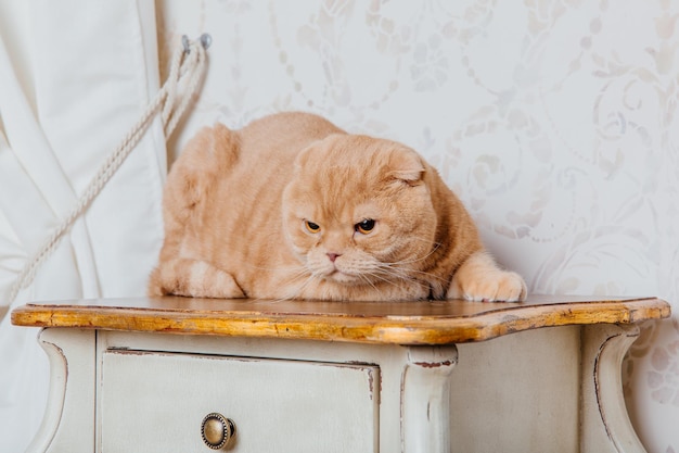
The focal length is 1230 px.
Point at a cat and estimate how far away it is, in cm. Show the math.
Position in the image: (318, 221)
Endpoints: (165, 198), (520, 276)
Span in pixels = sqrt((520 - 165)**2 + (276 - 198)**2) = 363 px
True span ~ 36.0 cm
Distance = focal length * true span / span in pixels = 1230 * 36.0 / 363 = 122.0 cm
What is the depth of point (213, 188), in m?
1.408
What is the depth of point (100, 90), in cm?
152.9
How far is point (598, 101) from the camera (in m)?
1.334
